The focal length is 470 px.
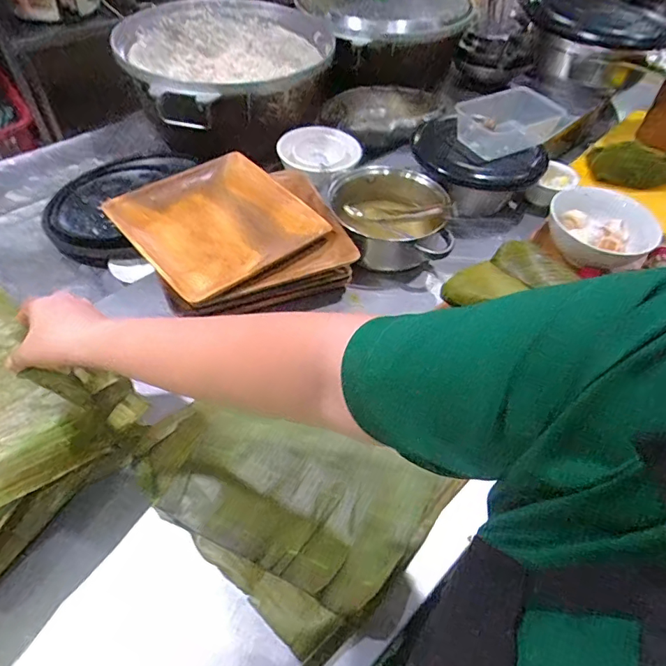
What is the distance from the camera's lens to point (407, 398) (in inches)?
11.56

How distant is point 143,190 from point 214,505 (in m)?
0.54

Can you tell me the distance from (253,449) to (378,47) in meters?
1.12

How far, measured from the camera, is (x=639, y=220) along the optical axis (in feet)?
2.56

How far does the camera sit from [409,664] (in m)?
0.43

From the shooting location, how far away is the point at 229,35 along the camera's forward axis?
4.445ft

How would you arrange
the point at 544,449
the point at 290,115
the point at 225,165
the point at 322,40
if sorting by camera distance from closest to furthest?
the point at 544,449 → the point at 225,165 → the point at 290,115 → the point at 322,40

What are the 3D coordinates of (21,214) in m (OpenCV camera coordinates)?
(-0.676, -0.257, 1.016)

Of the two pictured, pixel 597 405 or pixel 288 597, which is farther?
pixel 288 597

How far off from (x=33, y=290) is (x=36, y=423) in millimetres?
505

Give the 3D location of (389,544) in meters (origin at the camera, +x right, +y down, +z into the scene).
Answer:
(0.060, 0.223, 0.492)

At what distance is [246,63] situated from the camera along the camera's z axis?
1.37 meters

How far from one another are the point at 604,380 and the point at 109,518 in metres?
0.52

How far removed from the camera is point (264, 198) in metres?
0.78

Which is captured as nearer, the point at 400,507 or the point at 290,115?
the point at 400,507

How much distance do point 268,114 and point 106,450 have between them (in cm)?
79.8

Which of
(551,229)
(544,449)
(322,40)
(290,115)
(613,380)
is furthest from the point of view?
(322,40)

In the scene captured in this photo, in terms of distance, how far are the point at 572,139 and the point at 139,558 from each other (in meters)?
1.10

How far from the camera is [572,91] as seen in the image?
1127mm

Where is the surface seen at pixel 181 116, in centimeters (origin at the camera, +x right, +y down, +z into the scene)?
(-31.3, -44.7, 96.9)

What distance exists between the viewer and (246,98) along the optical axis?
0.97 meters

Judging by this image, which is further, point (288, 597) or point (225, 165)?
point (225, 165)

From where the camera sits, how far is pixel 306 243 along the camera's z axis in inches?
28.56
